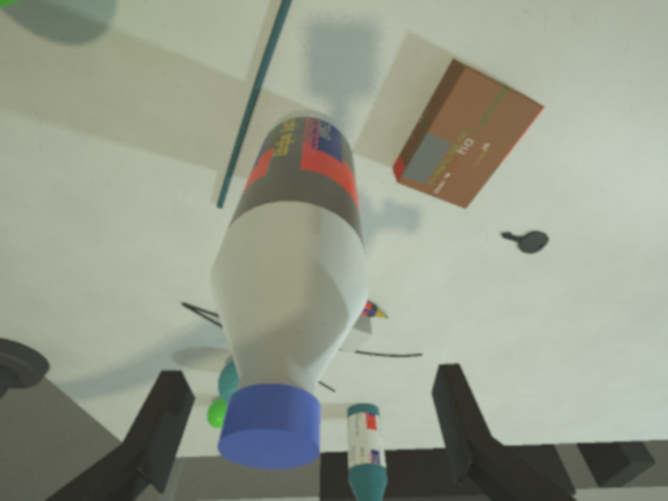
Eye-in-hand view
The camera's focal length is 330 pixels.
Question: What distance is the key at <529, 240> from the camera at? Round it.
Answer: roughly 31cm

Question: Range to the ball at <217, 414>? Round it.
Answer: roughly 47cm

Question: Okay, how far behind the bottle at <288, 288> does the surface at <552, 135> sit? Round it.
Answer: roughly 13cm

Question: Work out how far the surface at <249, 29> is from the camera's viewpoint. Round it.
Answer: roughly 21cm

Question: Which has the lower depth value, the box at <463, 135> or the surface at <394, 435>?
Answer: the box at <463, 135>

